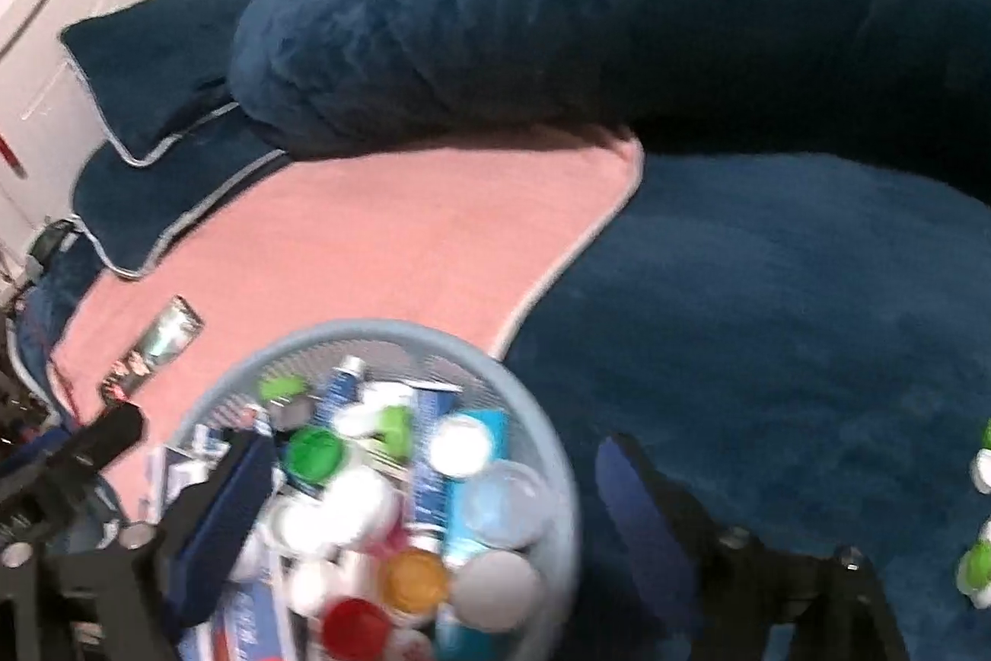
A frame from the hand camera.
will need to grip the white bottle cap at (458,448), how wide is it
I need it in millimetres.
29

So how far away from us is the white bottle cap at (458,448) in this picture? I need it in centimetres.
20.9

